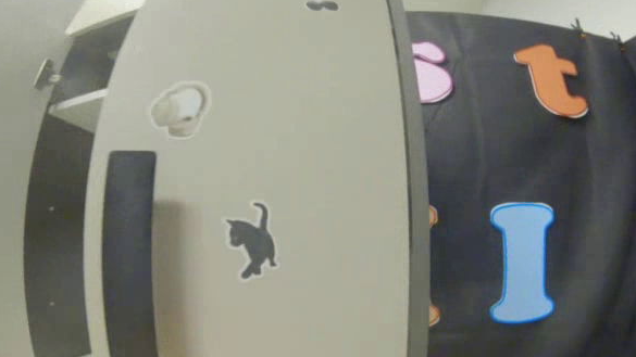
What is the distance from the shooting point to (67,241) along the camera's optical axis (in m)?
0.464

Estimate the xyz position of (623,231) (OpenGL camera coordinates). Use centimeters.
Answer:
(77.6, -9.3, -62.9)

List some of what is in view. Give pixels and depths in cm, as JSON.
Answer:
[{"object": "black bar handle", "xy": [132, 262], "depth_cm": 19.6}]

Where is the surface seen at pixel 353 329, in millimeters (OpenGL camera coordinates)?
(27, -127, -236)

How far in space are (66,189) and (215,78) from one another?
0.403 m

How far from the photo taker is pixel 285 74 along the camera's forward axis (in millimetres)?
285

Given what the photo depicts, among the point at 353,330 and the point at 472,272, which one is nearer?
the point at 353,330

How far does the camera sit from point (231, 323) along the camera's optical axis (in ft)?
0.726

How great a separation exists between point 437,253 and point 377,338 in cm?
54.4

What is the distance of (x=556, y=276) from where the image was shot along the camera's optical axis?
66.3 centimetres

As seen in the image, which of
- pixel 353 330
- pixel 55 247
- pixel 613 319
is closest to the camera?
pixel 353 330

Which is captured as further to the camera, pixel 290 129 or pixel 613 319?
pixel 613 319

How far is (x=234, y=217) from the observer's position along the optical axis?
244mm

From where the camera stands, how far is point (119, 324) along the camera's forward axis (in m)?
0.178

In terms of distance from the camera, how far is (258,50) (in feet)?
0.942

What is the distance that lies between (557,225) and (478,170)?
9.70 inches

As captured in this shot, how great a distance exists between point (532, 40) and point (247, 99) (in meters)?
0.954

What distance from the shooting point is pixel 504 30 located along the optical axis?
2.760ft
